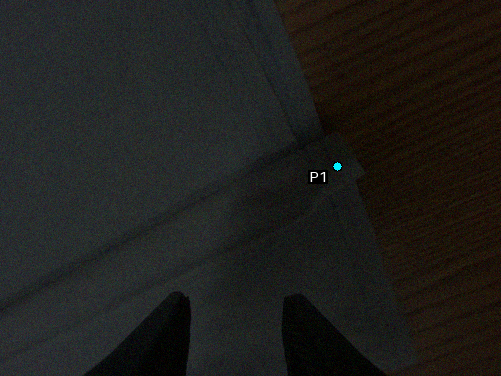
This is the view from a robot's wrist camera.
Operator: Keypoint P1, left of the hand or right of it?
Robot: right
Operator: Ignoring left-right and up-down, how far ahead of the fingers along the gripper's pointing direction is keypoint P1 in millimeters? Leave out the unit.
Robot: 79
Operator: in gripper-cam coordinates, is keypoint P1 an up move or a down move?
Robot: up
